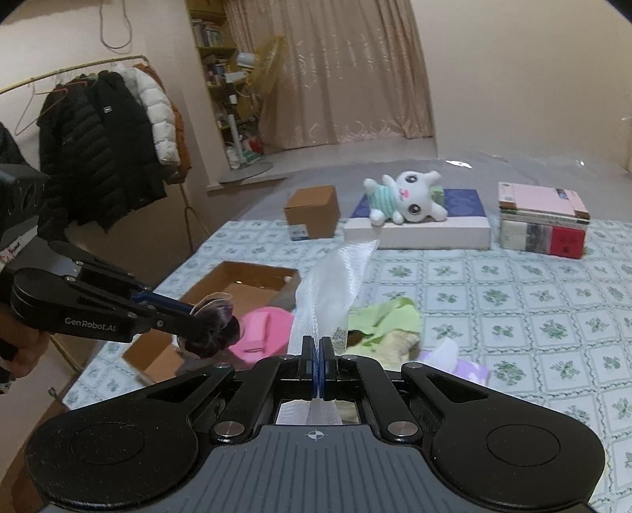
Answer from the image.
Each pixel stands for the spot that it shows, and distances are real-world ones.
Straight-line distance, the point at x=364, y=28 to the point at x=465, y=179: 1538 millimetres.
Straight-line distance, the point at x=250, y=461 to the point at x=200, y=309: 190 millimetres.
Straight-line distance, the point at x=151, y=94 to the point at x=311, y=371: 1443 millimetres.
